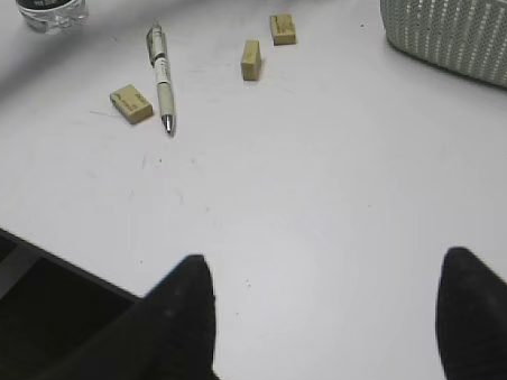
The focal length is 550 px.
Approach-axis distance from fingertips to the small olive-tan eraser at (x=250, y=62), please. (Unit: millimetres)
375
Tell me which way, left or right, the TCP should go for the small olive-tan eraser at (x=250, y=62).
left
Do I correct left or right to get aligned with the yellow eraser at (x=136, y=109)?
left
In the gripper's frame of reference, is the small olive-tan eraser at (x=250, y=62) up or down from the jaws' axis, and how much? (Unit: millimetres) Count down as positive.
35
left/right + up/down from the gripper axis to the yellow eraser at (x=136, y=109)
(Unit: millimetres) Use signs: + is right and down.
(-150, 63)
